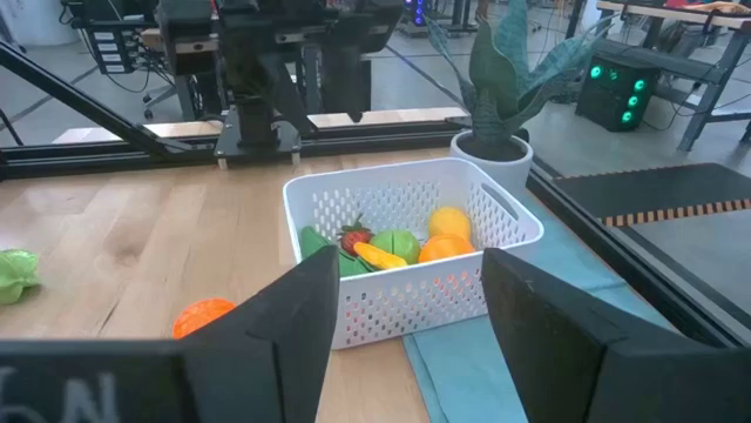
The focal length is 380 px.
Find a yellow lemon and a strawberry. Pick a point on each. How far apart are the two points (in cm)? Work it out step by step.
Yellow lemon: pixel (450, 222), depth: about 38.5 cm
Strawberry: pixel (356, 234), depth: about 37.6 cm
Difference in the image plane: about 9.5 cm
Depth difference = 38.5 - 37.6 = 0.9 cm
Straight-line distance = sqrt(difference in the image plane^2 + depth difference^2) = sqrt(9.5^2 + 0.9^2) = 9.5 cm
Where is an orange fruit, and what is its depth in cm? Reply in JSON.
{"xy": [209, 309], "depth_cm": 29.2}
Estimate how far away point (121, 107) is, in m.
2.754
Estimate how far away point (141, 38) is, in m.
1.649
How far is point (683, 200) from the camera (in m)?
2.046
